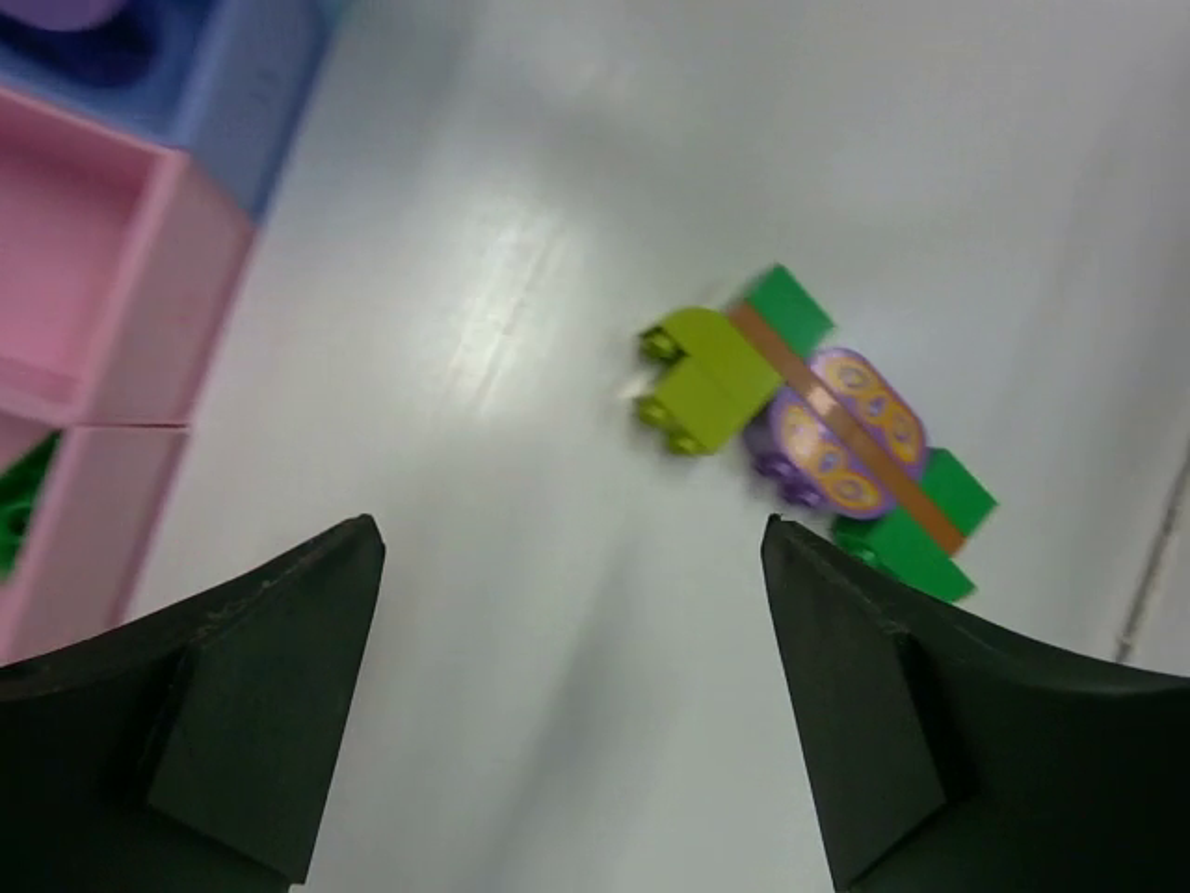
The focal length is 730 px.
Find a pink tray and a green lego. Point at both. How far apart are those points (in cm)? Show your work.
Pink tray: at (71, 233), depth: about 24.3 cm
Green lego: at (774, 293), depth: about 26.0 cm
Difference across the image: about 24.1 cm
Depth difference = 26.0 - 24.3 = 1.7 cm
Total distance = sqrt(difference across the image^2 + depth difference^2) = sqrt(24.1^2 + 1.7^2) = 24.2 cm
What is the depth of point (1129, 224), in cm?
32.1
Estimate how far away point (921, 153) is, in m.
0.302
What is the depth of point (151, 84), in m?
0.247
